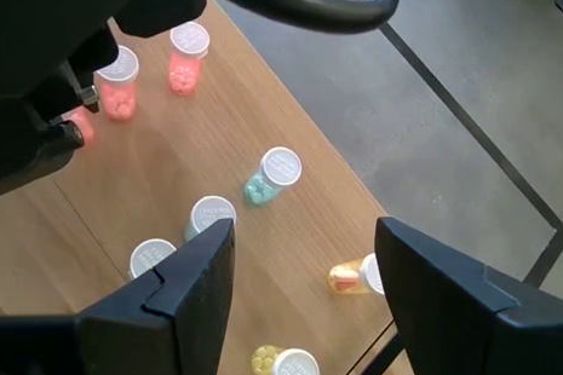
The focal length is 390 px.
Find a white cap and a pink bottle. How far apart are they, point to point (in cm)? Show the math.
White cap: pixel (189, 36), depth ≈ 26.7 cm
Pink bottle: pixel (119, 74), depth ≈ 24.1 cm
Offset across the image ≈ 4.9 cm
Depth offset = 26.7 - 24.1 = 2.6 cm
Straight-line distance = sqrt(offset across the image^2 + depth offset^2) = sqrt(4.9^2 + 2.6^2) = 5.5 cm
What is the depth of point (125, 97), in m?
0.269
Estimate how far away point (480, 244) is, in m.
1.584
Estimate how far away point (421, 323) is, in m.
0.081
